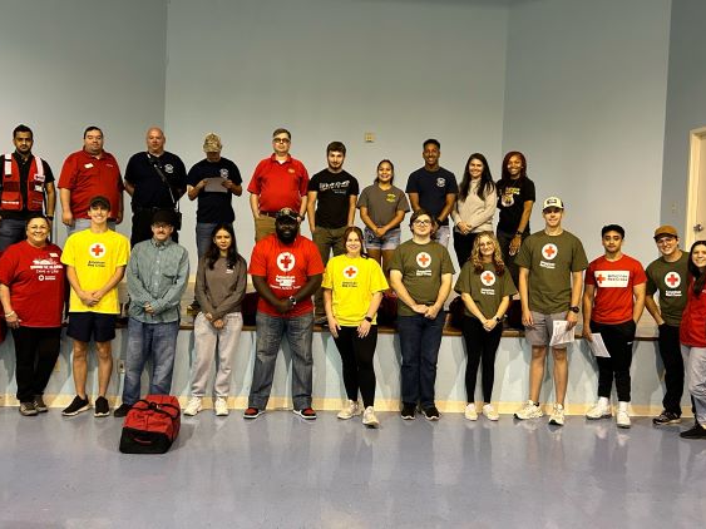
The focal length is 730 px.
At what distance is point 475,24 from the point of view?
10.0m

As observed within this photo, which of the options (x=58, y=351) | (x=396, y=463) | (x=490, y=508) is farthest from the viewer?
(x=58, y=351)

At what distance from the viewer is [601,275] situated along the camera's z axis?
18.1 feet

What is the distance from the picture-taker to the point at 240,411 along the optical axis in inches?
219

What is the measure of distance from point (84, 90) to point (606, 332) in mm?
6381

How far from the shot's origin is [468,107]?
33.1 ft

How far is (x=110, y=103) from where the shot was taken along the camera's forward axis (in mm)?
8818

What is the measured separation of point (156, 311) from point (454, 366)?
2337 millimetres

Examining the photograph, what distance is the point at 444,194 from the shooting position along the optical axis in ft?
21.2

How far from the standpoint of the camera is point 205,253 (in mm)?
5374

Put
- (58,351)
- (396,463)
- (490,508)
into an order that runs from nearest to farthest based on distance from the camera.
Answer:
1. (490,508)
2. (396,463)
3. (58,351)

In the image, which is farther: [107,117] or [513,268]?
[107,117]

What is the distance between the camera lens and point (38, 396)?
5.36 metres

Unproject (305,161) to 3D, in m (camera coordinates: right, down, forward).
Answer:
(-0.66, -1.42, 9.99)

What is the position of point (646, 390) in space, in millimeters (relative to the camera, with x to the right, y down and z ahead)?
(2362, 1015, 5900)

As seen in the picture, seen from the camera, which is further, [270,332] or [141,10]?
[141,10]

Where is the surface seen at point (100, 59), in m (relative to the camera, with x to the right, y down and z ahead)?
(-3.02, -2.45, 8.64)

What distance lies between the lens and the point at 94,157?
5908 mm

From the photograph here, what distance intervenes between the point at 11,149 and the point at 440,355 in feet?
17.0

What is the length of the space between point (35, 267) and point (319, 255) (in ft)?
6.65

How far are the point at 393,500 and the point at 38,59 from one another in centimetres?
653

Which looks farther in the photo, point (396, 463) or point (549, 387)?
point (549, 387)

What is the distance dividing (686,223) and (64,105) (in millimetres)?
7082
